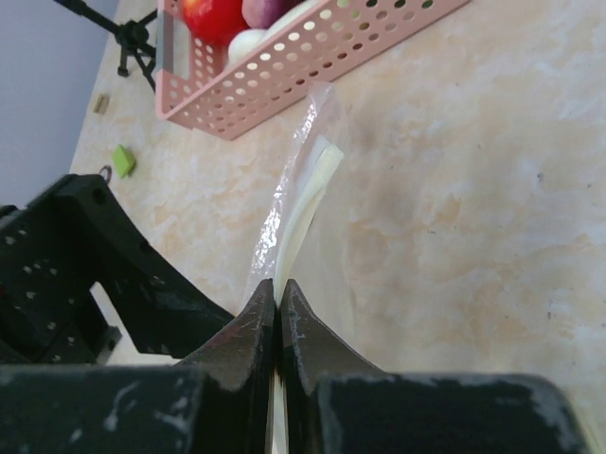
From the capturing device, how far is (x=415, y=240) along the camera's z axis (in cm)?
29.4

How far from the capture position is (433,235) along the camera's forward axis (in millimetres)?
287

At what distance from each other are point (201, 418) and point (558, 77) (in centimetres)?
30.3

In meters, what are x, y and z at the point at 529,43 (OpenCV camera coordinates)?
(0.152, -0.122, 0.276)

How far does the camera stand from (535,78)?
26.9cm

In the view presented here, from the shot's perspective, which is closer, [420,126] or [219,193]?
[420,126]

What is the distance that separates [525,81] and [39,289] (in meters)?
0.30

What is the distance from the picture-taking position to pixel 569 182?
245 mm

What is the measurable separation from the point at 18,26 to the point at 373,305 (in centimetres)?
76.8

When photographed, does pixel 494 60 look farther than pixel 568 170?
Yes

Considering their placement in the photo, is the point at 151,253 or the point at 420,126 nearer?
the point at 151,253

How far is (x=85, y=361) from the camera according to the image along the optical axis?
18.2 cm

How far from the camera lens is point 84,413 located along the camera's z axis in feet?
0.10

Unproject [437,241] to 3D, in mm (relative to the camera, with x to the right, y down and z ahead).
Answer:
(93, 10, 284)

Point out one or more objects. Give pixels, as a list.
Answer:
- zipper strip (311, 184)

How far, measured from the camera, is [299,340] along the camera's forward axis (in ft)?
0.29

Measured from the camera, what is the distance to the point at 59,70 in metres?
0.73

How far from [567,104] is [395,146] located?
11.4cm
